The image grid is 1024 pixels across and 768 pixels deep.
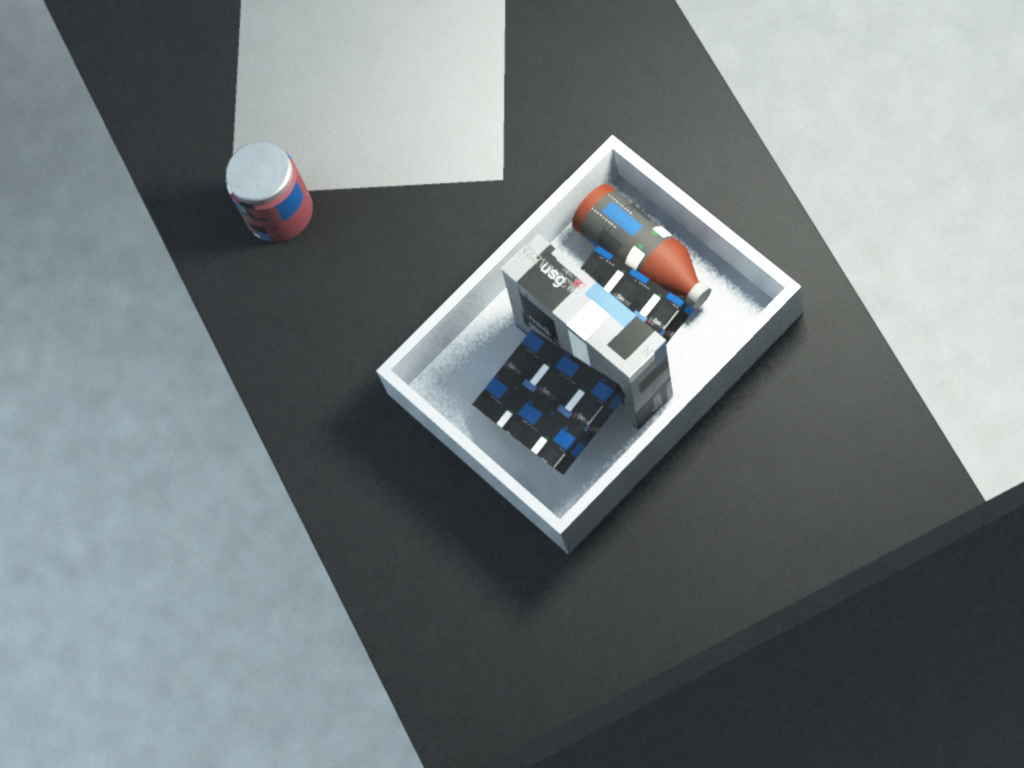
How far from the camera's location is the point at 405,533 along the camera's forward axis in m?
3.08

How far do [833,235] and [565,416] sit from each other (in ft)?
4.10

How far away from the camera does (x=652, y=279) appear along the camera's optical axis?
3097mm

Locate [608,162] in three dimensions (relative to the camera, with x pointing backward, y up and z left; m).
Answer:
(-3.166, 0.264, -0.115)

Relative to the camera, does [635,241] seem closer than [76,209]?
Yes

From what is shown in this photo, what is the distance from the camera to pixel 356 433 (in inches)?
123.64

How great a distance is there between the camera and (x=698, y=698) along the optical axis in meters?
2.52

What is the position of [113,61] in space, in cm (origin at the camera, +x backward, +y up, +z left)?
(-337.8, 41.1, 50.7)

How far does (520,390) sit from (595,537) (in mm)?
191

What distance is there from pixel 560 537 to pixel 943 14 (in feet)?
5.32

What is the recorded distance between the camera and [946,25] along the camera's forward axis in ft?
13.99

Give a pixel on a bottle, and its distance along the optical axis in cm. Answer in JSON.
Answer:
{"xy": [639, 243], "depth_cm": 310.2}

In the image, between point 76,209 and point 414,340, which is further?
point 76,209

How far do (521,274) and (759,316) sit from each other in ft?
0.91

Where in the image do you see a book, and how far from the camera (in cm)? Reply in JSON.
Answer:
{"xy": [565, 386], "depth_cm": 304.0}

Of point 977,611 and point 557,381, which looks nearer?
point 977,611

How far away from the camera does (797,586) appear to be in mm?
2994

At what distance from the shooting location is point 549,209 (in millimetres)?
3129

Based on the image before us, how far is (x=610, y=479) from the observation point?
9.821ft
